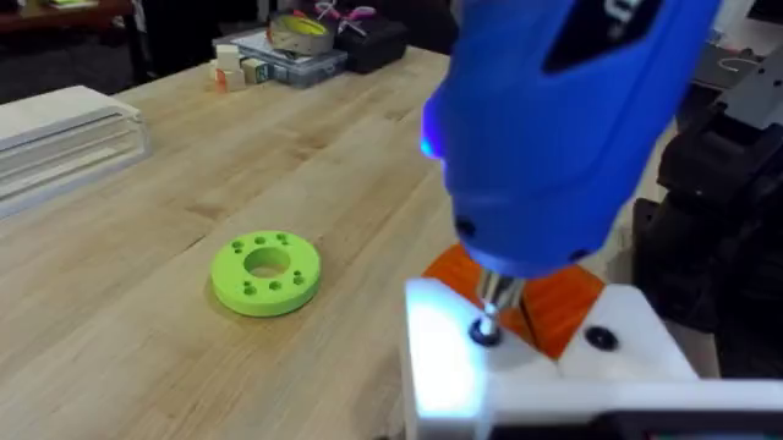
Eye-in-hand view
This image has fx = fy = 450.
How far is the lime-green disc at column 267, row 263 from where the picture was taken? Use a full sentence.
Along the camera's viewing axis, the lime-green disc at column 267, row 263 is 39.0 cm out.
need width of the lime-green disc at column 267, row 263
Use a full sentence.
The estimated width of the lime-green disc at column 267, row 263 is 8.4 cm.
